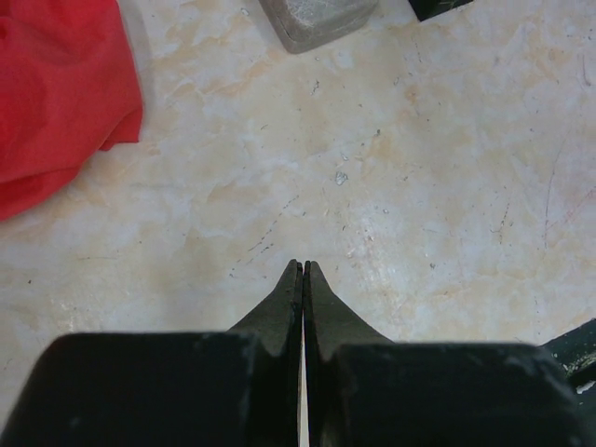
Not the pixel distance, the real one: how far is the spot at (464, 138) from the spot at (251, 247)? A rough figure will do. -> 18 cm
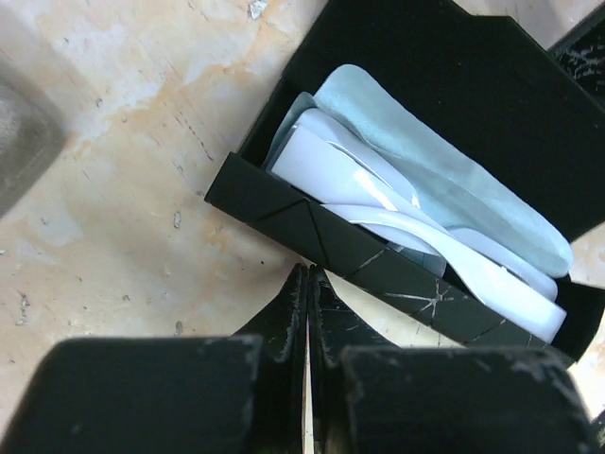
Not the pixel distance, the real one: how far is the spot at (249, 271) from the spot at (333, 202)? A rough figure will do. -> 5 cm
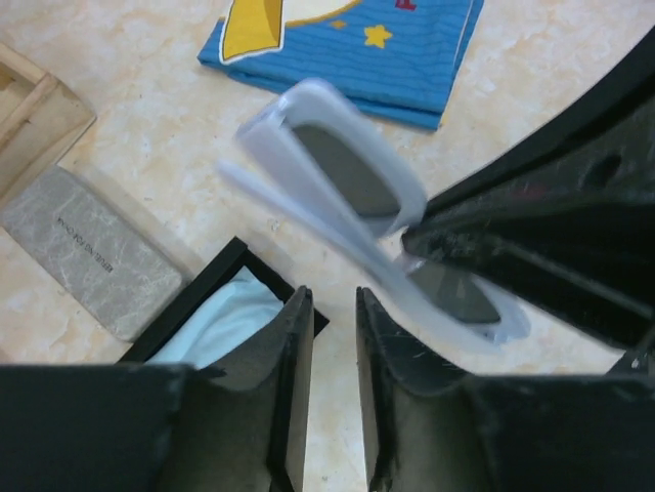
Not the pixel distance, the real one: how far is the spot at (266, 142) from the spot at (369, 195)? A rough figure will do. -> 4 cm
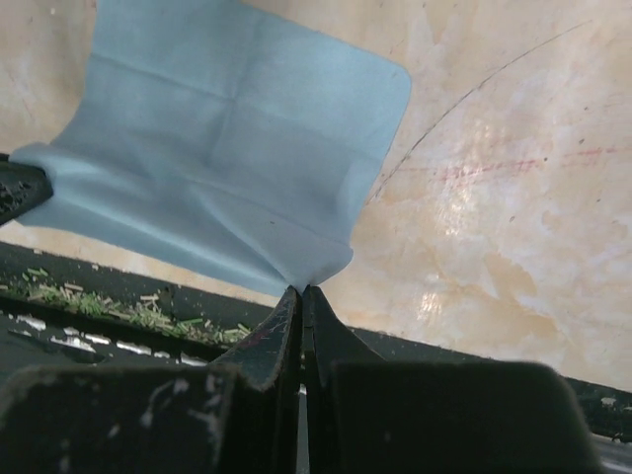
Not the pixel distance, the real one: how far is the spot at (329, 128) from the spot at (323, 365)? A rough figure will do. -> 12 cm
